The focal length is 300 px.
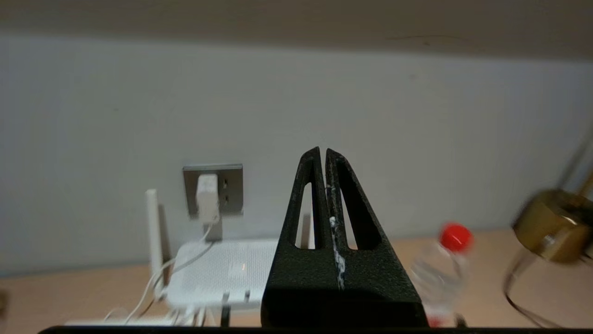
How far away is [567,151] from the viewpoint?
22.45 inches

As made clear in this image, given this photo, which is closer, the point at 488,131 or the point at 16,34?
the point at 16,34

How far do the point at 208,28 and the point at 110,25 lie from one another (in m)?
0.106

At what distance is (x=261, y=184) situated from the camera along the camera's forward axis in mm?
484

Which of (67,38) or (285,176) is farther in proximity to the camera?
(285,176)

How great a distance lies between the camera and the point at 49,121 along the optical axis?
0.374m

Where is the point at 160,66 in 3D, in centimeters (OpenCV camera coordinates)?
(-16.6, -12.9, 36.4)

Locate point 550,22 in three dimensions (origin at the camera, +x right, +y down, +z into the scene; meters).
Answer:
(0.364, -0.214, 0.424)

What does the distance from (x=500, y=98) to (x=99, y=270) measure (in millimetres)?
738

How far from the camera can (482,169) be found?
1.821 feet

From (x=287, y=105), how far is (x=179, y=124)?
14.9 cm

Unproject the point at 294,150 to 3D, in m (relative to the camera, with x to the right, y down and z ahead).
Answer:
(-0.003, -0.034, 0.462)

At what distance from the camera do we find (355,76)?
1.367ft

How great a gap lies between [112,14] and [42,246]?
380 mm

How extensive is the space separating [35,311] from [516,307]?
0.782 metres

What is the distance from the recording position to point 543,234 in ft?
1.973

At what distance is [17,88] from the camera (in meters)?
0.349

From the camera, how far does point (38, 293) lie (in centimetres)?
49.0

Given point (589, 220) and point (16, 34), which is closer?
point (16, 34)

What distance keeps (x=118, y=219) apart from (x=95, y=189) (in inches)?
2.40

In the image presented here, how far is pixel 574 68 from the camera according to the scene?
0.472m
